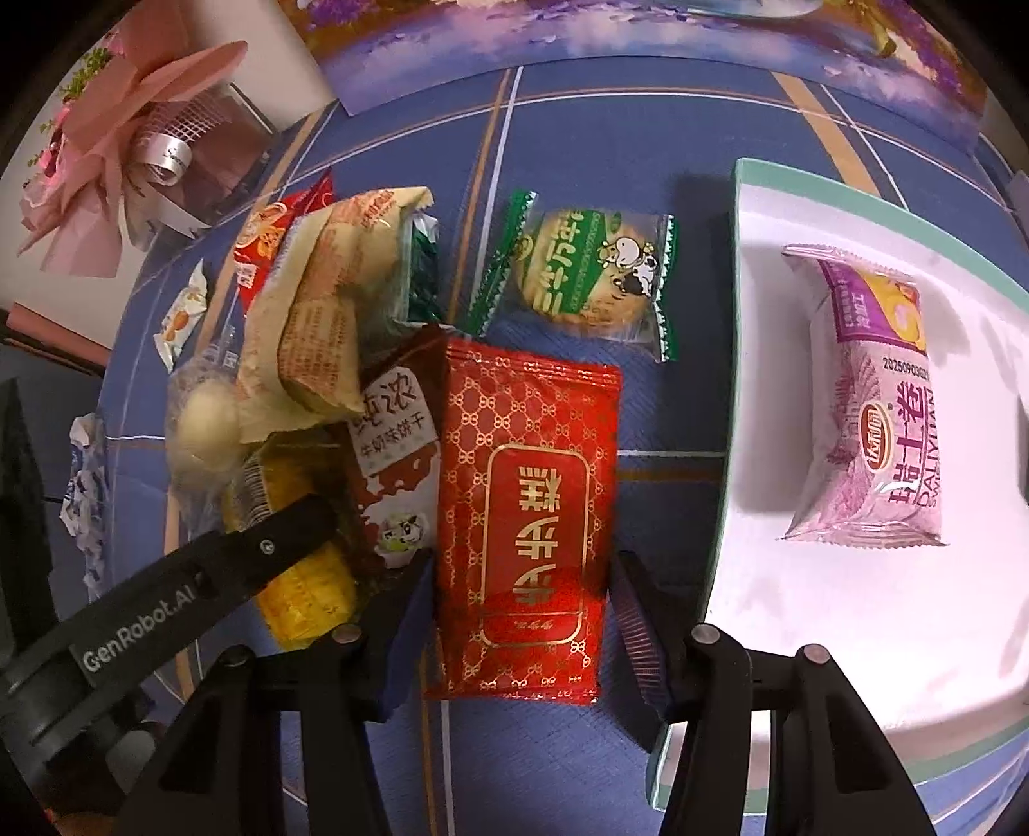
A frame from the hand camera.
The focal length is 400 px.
1. Is the red patterned packet at (530, 427) less than 3.3 cm wide? (yes/no)
no
2. In the image, to move the green biscuit packet at (591, 271) to the red patterned packet at (530, 427), is the direction down or up?
down
